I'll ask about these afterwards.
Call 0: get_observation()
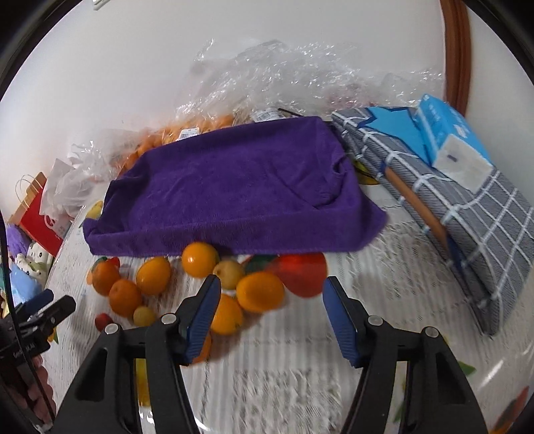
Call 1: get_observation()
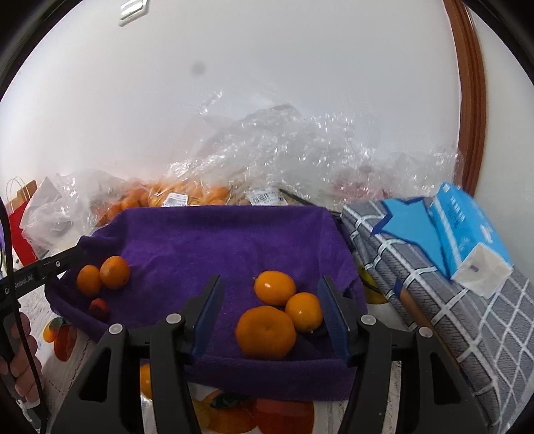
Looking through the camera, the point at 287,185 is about 317 mm away.
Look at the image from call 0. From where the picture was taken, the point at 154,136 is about 388 mm away.
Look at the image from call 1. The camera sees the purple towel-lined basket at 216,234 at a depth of 276 mm.
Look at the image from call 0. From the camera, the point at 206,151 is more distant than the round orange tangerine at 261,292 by 175 mm.
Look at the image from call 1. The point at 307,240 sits 249 mm from the camera.
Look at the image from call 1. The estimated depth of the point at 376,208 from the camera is 232 mm.
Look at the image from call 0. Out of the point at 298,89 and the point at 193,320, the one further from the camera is the point at 298,89.
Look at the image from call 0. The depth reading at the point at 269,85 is 331 mm.
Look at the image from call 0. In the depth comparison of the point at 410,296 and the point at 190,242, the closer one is the point at 410,296.
